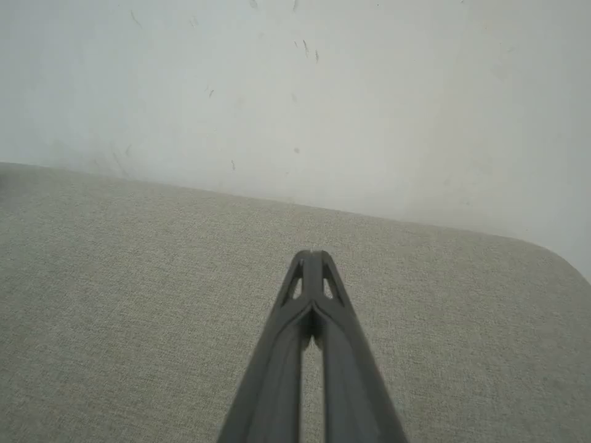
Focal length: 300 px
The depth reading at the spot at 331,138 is 51.5cm.
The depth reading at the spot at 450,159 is 48.5cm.
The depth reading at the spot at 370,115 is 47.8cm.
